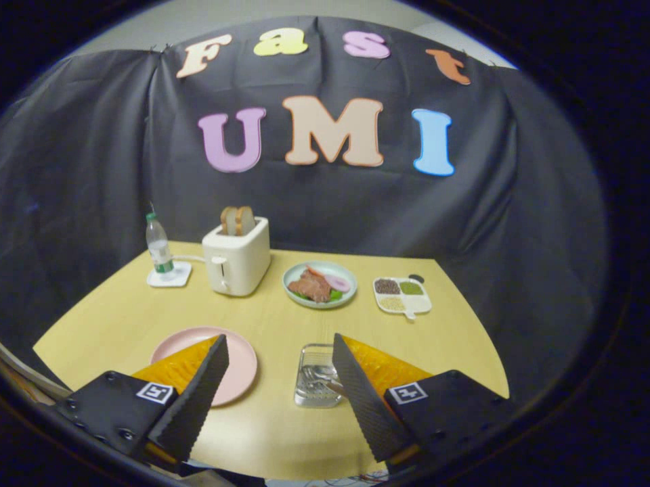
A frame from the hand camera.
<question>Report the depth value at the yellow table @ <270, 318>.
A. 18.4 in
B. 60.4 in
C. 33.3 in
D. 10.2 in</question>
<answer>A. 18.4 in</answer>
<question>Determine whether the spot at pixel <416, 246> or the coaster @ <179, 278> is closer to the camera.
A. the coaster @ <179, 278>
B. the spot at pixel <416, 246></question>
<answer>A. the coaster @ <179, 278></answer>
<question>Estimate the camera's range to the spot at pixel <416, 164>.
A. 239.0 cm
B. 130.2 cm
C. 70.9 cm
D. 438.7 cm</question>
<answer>C. 70.9 cm</answer>
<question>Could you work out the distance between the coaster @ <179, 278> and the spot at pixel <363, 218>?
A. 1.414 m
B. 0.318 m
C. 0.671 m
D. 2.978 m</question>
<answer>C. 0.671 m</answer>
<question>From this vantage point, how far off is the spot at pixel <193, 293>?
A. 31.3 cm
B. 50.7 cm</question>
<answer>B. 50.7 cm</answer>
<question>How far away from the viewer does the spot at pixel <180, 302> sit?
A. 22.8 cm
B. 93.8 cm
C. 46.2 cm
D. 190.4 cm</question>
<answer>C. 46.2 cm</answer>
